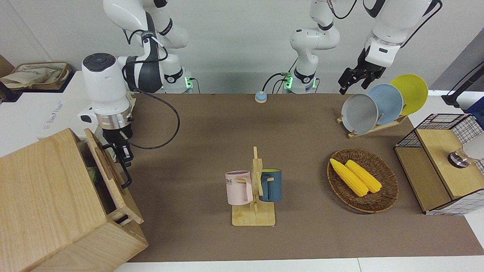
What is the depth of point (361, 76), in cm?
71.9
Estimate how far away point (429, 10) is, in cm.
61.0
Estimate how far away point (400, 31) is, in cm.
57.4
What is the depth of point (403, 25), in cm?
55.8
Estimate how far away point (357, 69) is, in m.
0.712
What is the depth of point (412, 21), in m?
0.550
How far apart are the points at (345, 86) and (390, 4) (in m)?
0.243
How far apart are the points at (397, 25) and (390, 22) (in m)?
0.018
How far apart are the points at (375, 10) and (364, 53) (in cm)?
10.9
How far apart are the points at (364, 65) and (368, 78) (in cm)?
11.7
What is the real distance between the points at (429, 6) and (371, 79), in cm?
23.2
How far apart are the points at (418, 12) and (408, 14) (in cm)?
1.9
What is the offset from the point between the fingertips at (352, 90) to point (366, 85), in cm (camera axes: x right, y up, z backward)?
4.5, 1.4, 0.6
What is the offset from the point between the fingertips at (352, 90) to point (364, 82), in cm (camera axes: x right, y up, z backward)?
4.0, 2.7, 0.6
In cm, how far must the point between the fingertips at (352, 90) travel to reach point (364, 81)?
5.0
